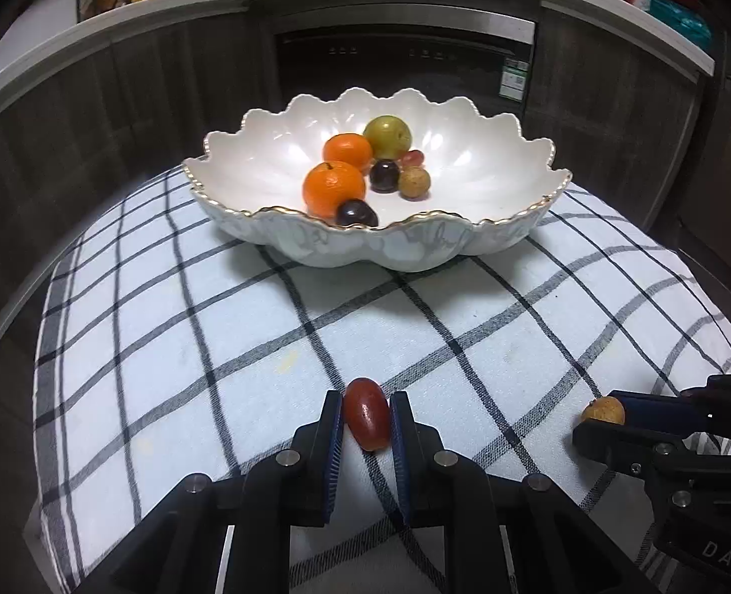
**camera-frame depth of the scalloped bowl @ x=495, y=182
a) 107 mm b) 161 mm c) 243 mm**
c

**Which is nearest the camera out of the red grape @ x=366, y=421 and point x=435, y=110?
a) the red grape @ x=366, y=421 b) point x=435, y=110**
a

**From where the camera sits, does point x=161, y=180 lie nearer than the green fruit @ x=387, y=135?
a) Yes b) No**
b

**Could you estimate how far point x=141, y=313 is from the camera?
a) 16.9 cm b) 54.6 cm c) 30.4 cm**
a

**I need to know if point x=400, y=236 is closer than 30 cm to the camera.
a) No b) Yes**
b

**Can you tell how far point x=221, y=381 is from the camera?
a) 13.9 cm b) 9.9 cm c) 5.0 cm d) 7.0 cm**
a

